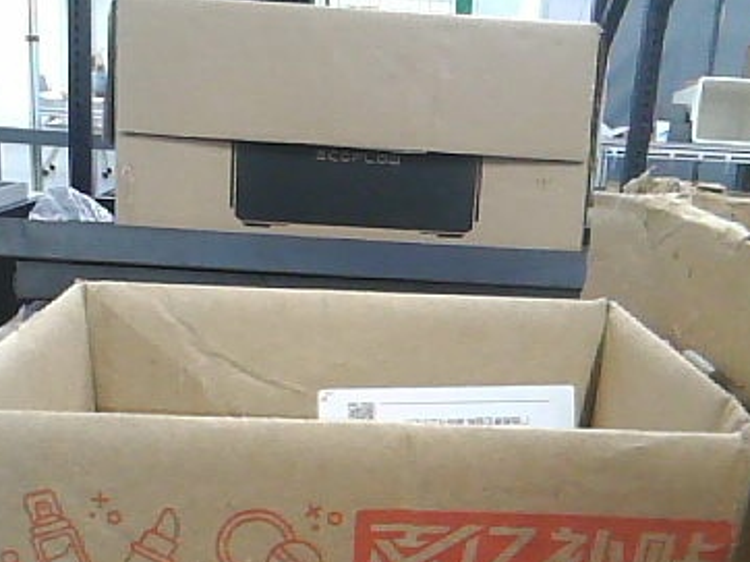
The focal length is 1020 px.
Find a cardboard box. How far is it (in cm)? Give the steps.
Location: (274, 117)
Opposite edges: (117, 108), (588, 137)
Size in the image = sqrt((588 - 117)**2 + (137 - 108)**2) = 472 px
Physical size ~ 41.2 cm
Depth = focal length * physical size / size in the image = 1020 * 41.2 / 472 = 89.0 cm
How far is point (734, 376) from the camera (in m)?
0.280
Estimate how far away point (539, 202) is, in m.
0.914
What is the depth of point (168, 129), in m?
0.891
